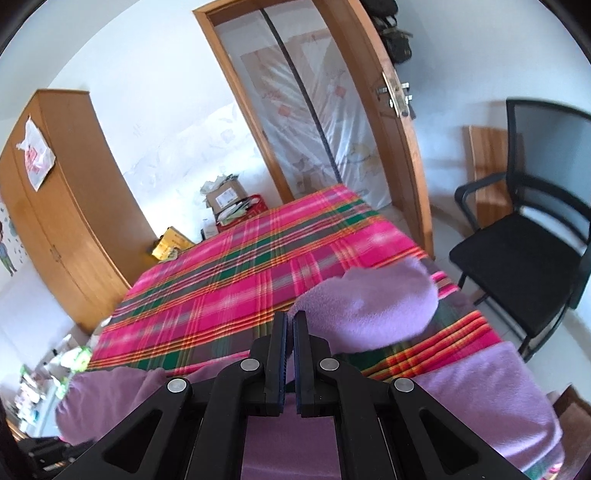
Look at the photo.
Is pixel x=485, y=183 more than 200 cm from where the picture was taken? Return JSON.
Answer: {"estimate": false}
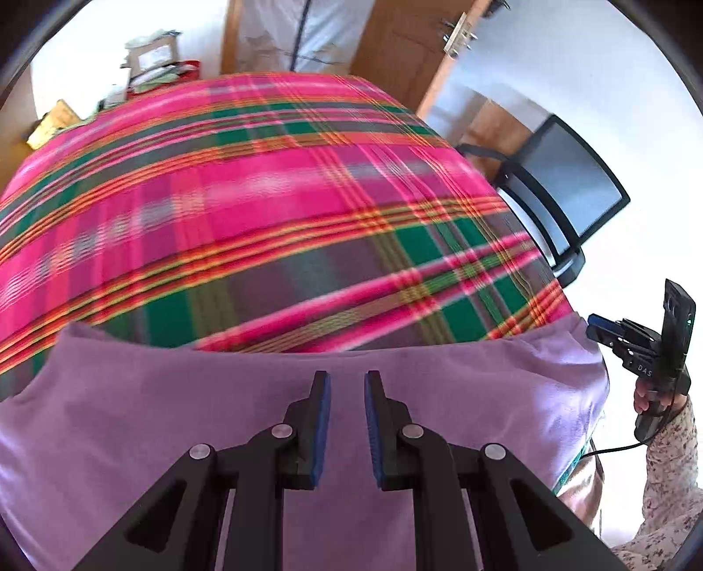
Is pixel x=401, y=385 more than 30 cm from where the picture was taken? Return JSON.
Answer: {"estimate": false}
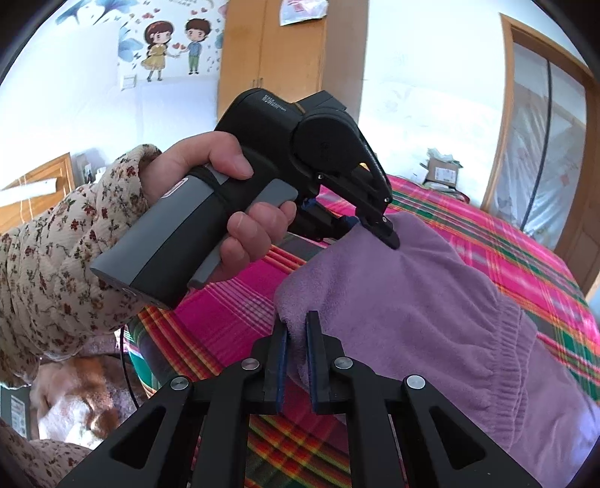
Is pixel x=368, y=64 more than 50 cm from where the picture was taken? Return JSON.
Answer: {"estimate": true}
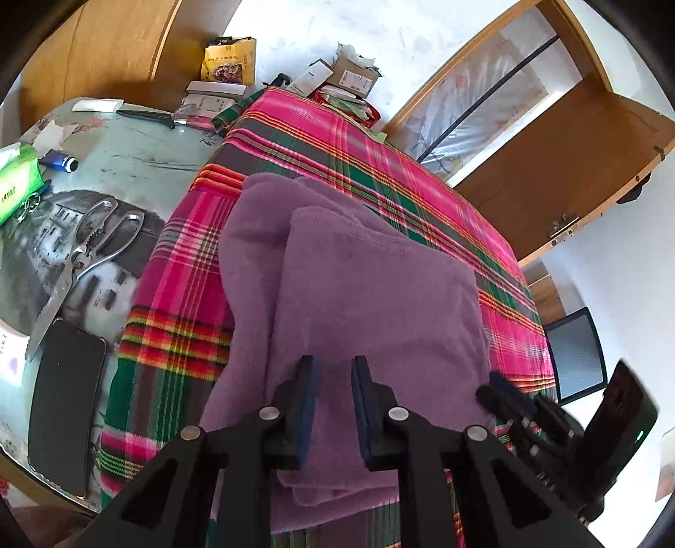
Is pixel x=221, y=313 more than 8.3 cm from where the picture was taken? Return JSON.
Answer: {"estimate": true}
